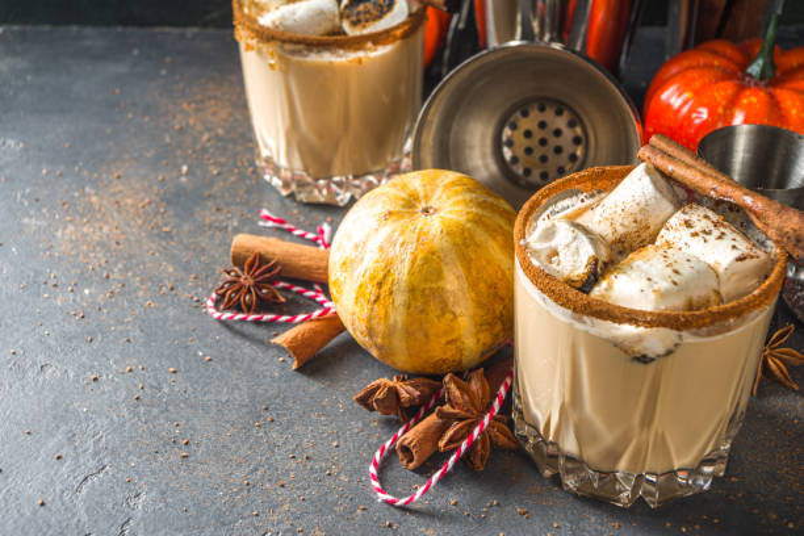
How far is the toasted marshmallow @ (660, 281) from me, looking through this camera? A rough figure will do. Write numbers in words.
thirty-seven centimetres

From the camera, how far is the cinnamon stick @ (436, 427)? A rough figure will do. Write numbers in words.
forty-three centimetres

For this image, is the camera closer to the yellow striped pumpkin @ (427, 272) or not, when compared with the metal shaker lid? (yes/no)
yes

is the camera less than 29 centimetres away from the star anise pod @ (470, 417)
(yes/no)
no

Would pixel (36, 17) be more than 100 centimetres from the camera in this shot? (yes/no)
no

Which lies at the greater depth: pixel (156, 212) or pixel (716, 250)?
pixel (156, 212)

